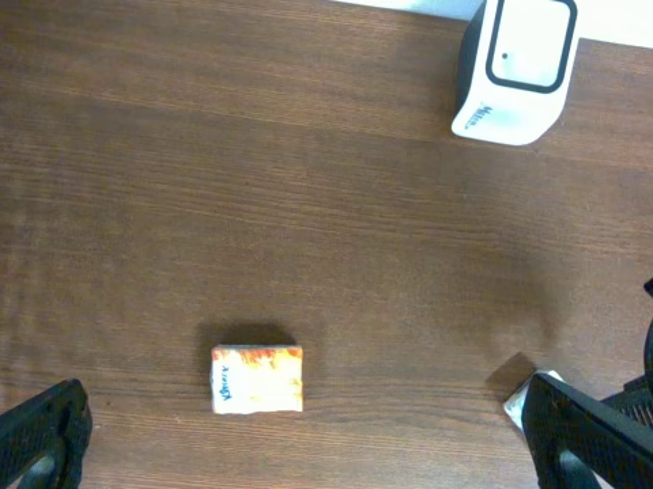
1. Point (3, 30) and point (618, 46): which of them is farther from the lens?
point (618, 46)
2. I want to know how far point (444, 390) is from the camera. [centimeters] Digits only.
40.4
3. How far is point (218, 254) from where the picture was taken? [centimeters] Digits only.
40.4
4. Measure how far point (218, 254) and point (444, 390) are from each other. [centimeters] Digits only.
24.1
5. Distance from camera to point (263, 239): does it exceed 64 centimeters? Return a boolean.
false
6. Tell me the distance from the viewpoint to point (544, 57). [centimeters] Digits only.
40.1
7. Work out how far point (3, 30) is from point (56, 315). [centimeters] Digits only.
29.0
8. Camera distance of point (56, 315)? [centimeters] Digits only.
37.4
